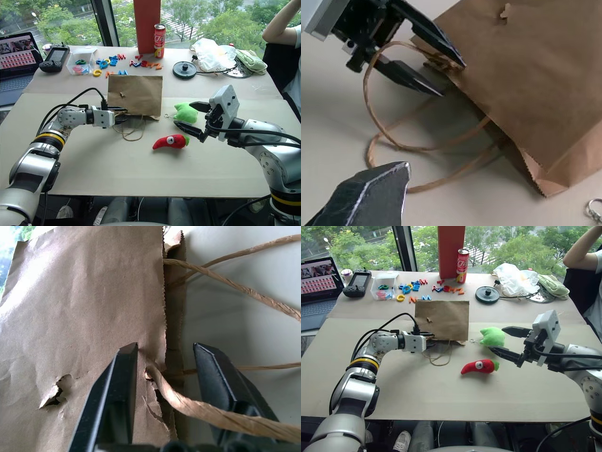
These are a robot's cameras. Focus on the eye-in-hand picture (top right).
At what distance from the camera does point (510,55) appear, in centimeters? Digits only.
33.2
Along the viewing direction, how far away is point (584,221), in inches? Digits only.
9.9
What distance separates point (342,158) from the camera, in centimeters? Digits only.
33.1
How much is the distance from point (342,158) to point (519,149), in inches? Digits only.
5.9
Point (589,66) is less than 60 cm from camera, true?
Yes
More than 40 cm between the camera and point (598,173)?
No
